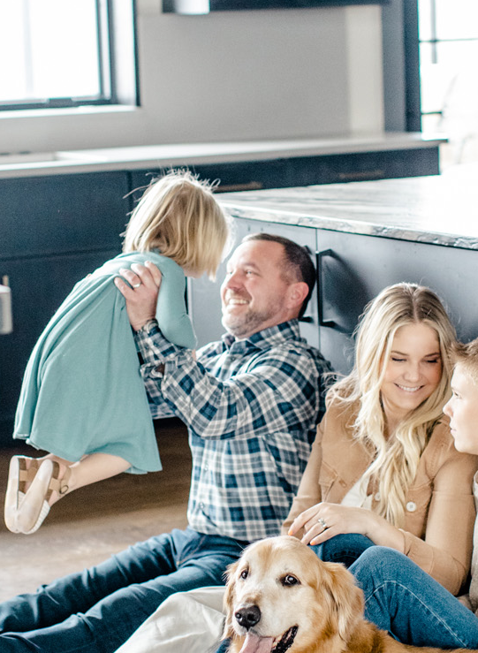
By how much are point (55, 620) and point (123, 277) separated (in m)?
0.68

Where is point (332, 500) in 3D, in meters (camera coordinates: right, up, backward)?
(0.17, -0.31, -2.51)

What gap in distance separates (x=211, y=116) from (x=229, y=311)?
2.58 m

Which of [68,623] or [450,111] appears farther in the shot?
[450,111]

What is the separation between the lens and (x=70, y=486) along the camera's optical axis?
8.41 feet

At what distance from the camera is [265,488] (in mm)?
2583

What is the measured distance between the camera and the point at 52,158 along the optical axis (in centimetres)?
476

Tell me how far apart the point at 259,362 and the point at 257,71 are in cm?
280

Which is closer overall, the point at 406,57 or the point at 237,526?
the point at 237,526

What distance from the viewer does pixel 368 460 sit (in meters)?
2.50

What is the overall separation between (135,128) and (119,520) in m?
1.91

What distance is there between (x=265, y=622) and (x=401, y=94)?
3.85m

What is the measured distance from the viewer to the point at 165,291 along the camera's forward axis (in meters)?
2.61

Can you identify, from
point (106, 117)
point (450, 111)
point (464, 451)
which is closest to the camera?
point (464, 451)

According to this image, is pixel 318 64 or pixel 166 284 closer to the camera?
pixel 166 284

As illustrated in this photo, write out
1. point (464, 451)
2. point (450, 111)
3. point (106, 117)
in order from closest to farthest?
point (464, 451) < point (106, 117) < point (450, 111)

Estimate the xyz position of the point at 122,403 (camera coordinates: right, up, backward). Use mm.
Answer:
(-216, -142, -2566)

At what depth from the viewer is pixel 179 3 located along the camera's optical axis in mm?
4999

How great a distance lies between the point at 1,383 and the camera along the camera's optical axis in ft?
14.0

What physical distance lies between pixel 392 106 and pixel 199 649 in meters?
3.55

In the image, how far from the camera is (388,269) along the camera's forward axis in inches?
112

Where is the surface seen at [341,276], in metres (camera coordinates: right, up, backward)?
(0.22, 0.11, -2.98)

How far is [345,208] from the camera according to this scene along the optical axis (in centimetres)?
313
